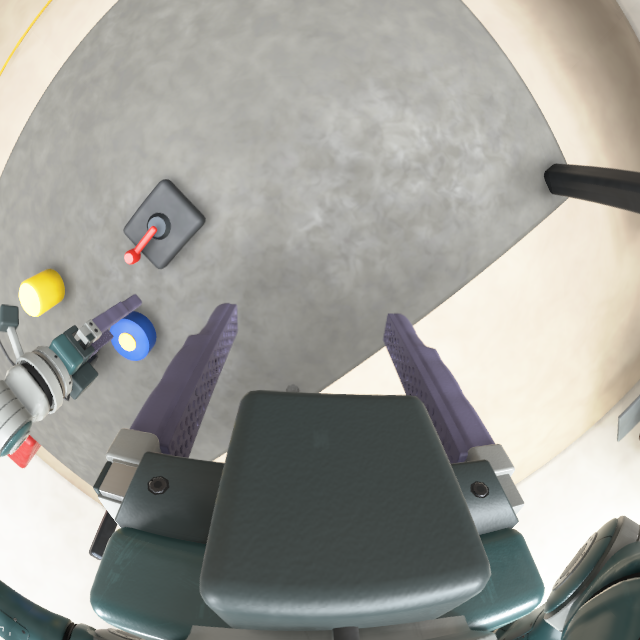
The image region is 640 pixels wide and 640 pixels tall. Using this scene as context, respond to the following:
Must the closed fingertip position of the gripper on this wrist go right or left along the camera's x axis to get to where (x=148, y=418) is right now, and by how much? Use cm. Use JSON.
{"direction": "left", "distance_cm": 4.6}

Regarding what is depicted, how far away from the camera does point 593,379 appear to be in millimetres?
1829

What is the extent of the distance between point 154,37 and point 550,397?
9.129 ft

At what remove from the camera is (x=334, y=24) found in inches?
14.84

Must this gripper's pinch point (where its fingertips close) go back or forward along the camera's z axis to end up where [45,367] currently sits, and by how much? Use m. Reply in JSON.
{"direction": "forward", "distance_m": 0.051}

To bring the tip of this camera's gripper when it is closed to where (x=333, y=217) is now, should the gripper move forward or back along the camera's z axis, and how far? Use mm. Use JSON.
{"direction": "forward", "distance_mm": 370}

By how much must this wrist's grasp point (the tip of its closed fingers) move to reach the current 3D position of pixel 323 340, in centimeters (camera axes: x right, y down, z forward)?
(1.2, 4.1, 47.7)

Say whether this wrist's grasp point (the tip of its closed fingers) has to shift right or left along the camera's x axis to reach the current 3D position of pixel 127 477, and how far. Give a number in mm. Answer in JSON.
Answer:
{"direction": "left", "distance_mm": 42}

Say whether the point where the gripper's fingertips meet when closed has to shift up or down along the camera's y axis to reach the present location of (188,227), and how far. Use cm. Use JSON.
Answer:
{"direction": "up", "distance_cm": 16.7}

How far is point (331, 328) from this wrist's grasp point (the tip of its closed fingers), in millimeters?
467

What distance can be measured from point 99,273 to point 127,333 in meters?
0.152

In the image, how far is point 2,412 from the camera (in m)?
0.160

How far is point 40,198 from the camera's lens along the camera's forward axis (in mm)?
470

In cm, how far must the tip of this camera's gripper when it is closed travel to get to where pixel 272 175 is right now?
42.7

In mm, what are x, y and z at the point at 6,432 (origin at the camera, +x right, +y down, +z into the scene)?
(-268, 96, 156)

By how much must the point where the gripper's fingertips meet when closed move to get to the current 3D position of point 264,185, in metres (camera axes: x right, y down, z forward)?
(-0.094, -0.238, 0.341)

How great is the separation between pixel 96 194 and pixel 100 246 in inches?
4.40

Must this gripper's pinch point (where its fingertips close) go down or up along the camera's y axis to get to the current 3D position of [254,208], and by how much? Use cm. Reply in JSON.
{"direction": "up", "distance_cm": 20.1}

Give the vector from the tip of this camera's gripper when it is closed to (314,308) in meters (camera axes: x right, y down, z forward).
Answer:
(-0.007, -0.024, 0.445)

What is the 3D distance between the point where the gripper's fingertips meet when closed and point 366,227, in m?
0.425
